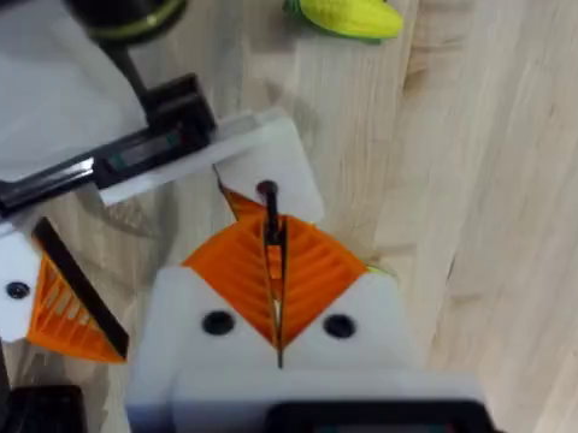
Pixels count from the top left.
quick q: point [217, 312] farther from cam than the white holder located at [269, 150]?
no
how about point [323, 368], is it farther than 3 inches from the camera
yes
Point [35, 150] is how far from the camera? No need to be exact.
Estimated at 5 inches.
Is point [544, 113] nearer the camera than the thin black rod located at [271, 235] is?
no
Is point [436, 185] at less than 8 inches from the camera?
no
